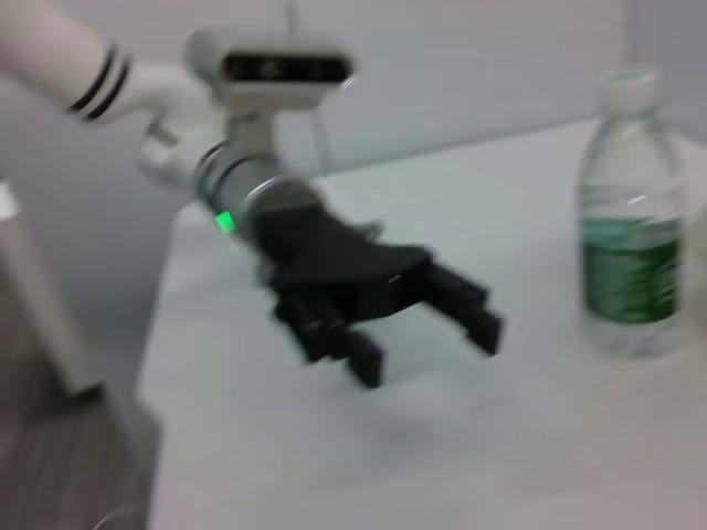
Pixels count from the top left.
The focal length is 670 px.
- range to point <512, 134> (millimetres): 875
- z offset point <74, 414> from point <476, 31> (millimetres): 966
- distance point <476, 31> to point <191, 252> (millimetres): 429
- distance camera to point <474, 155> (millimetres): 826
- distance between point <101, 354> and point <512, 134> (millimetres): 643
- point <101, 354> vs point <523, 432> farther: point <101, 354>
